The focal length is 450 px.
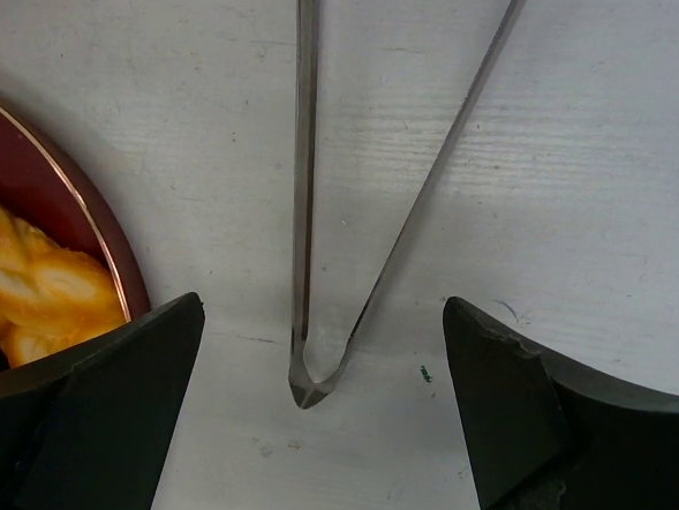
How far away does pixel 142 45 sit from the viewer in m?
0.21

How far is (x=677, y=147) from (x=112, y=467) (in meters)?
0.21

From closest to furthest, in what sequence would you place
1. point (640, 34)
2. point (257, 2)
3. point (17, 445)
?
point (17, 445) < point (640, 34) < point (257, 2)

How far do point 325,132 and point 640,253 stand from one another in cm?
13.6

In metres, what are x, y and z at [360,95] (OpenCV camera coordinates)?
(0.009, -0.067, 0.190)

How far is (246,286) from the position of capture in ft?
0.69

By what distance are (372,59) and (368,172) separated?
0.05 metres

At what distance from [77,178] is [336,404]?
0.16 metres

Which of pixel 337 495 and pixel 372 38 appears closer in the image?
pixel 372 38

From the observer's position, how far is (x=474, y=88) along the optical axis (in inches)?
7.10

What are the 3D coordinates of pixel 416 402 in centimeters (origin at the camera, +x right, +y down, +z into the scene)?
(3.5, 6.6, 20.1)

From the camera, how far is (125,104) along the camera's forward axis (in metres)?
0.21

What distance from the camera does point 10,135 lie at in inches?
8.72

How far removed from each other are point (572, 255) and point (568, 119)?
5.3 cm

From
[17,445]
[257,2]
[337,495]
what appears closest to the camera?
[17,445]

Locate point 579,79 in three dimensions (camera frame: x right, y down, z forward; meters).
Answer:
(0.092, -0.068, 0.172)

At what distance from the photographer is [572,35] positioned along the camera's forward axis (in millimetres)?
171

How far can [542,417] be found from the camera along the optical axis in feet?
0.26

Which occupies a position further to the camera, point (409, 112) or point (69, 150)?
point (69, 150)

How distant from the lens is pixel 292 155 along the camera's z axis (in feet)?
0.65

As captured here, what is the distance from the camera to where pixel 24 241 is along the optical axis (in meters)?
0.21
